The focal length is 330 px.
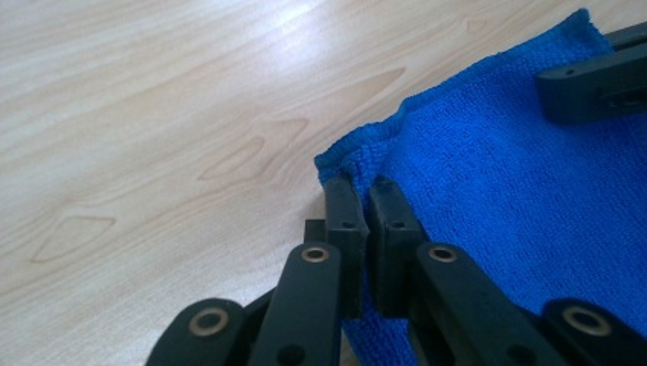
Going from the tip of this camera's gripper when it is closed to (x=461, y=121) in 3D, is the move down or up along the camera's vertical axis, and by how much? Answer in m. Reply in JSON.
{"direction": "up", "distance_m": 0.032}

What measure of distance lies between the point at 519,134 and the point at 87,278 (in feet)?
0.580

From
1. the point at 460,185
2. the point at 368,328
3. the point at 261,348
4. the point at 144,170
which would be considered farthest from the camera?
the point at 144,170

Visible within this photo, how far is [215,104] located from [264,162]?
0.045m

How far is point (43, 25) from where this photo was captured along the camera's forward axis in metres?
0.191

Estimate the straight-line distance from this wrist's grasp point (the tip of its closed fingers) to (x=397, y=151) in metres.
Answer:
0.024

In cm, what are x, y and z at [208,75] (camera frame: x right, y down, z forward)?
(-6.4, -6.0, 18.3)

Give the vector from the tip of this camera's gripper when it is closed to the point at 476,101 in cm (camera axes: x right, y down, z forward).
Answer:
(5.0, -4.0, 1.6)

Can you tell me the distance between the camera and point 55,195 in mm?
142

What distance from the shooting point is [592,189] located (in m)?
0.128

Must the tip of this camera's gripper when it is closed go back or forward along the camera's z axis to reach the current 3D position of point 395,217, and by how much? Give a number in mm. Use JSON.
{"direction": "back", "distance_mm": 34}

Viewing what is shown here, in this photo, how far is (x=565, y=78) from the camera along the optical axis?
12.0 cm

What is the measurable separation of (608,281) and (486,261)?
46 millimetres

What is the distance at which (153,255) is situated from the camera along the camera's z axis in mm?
134

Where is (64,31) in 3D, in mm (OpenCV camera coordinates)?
(-150, -88, 190)

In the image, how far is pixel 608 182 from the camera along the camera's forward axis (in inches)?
5.02

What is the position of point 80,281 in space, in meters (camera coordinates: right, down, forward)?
(-0.094, 0.038, 0.127)

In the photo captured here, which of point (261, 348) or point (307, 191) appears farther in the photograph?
point (307, 191)

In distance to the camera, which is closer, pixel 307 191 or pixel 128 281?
pixel 128 281

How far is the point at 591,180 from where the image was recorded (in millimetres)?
128

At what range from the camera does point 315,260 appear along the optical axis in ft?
0.230

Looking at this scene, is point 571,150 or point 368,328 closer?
point 368,328

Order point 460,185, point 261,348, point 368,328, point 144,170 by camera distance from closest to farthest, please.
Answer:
1. point 261,348
2. point 368,328
3. point 460,185
4. point 144,170

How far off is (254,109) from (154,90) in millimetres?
54

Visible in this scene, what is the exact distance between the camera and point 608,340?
1.97 inches

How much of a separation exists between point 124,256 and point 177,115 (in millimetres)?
74

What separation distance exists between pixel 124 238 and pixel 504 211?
15.4 cm
